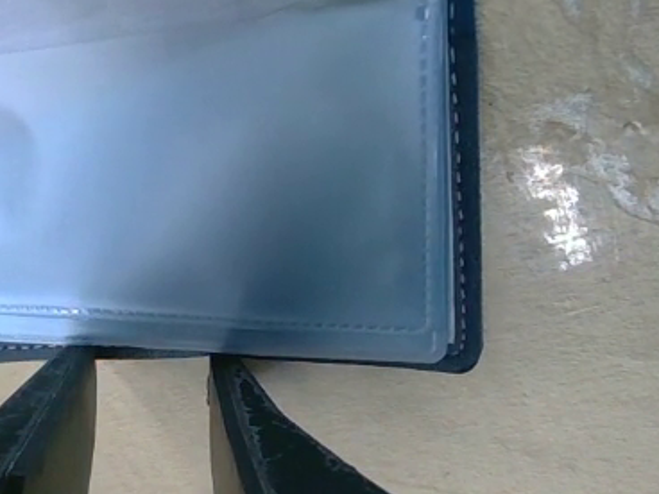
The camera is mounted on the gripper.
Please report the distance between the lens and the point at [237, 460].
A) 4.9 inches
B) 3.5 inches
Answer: B
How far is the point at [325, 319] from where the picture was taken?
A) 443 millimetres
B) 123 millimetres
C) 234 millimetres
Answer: B
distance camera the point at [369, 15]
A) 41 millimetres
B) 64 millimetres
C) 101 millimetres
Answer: C
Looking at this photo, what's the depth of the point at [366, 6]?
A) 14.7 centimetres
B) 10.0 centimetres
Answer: B
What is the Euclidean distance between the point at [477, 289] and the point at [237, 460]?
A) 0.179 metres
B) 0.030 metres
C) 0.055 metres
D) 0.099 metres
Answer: C
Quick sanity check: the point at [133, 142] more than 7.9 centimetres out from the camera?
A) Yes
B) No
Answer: A
